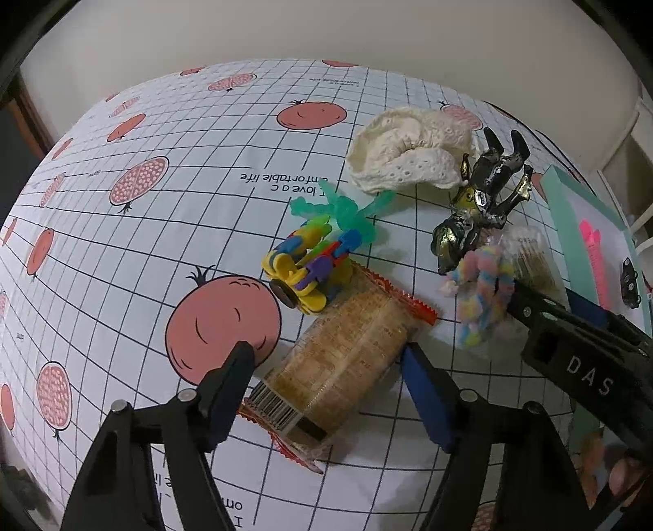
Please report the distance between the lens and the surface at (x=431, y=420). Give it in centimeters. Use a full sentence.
The surface at (x=431, y=420) sits 7.0 centimetres from the camera.

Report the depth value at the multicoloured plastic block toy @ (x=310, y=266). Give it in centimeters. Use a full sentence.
The multicoloured plastic block toy @ (x=310, y=266) has a depth from the camera of 10.6 centimetres.

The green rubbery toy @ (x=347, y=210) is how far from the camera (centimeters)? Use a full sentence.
The green rubbery toy @ (x=347, y=210) is at a depth of 14.7 centimetres.

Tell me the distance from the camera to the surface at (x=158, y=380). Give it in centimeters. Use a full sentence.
The depth of the surface at (x=158, y=380) is 11.4 centimetres.

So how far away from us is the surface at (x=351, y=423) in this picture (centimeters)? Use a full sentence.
Relative to the camera, the surface at (x=351, y=423) sits at a depth of 11.2 centimetres.

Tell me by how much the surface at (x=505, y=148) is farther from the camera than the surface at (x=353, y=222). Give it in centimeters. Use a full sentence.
Compared with the surface at (x=353, y=222), the surface at (x=505, y=148) is farther from the lens by 7.7 centimetres.

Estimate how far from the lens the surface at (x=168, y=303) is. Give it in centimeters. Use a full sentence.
The range from the camera to the surface at (x=168, y=303) is 13.3 centimetres.

